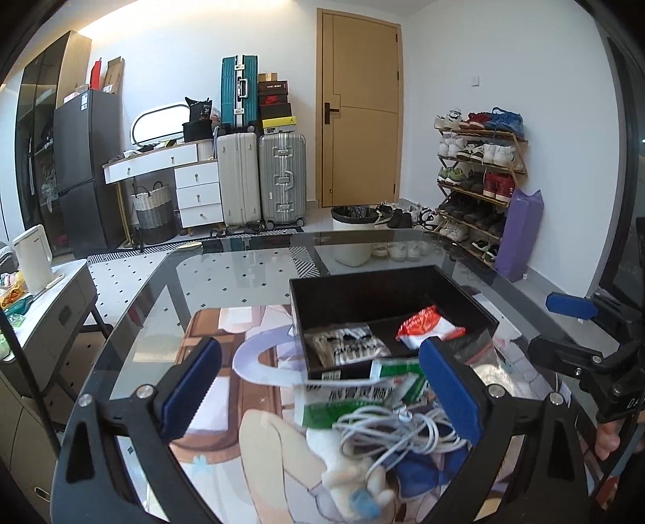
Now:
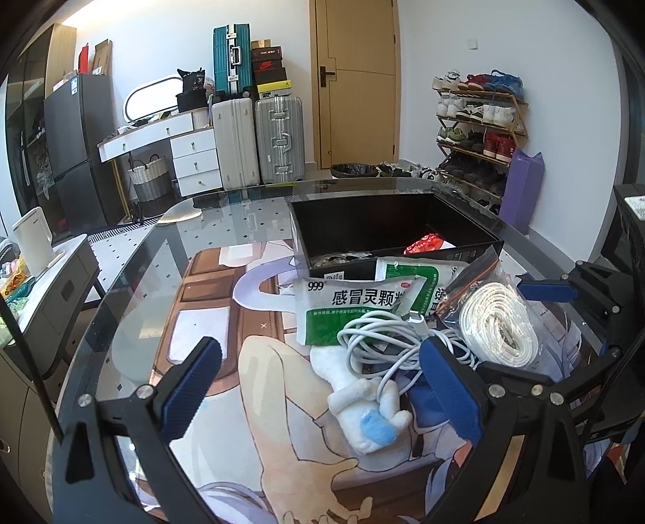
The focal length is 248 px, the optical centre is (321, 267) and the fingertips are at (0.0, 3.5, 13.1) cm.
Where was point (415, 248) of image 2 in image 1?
[412, 324]
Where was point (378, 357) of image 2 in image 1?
[369, 440]
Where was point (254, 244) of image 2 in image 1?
[254, 308]
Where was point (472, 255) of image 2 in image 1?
[466, 342]
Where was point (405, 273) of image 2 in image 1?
[399, 371]
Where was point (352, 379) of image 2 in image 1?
[344, 460]
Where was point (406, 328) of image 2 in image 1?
[396, 422]
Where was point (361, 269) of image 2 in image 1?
[357, 367]
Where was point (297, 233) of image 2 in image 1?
[295, 311]
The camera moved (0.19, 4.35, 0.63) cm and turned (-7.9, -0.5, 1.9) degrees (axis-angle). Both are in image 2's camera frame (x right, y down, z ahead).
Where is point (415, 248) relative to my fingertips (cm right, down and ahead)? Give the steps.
Same point in image 1: (412, 324)
Lens distortion: too large to triangulate
Depth ≈ 25.3 cm
Right of the camera ≈ 10.2 cm
Down from the camera ≈ -2.1 cm
Offset = (right, down, depth) - fingertips = (10.2, -2.1, 25.3) - (0.0, 3.5, 13.1) = (10.2, -5.6, 12.2) cm
Between the fingers? no
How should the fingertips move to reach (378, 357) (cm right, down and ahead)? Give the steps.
Same point in image 1: (369, 440)
Lens distortion: too large to triangulate
Depth ≈ 15.1 cm
Right of the camera ≈ 3.7 cm
Down from the camera ≈ 5.8 cm
Offset = (right, down, depth) - fingertips = (3.7, 5.8, 15.1) - (0.0, 3.5, 13.1) = (3.7, 2.3, 2.0) cm
Between the fingers? no
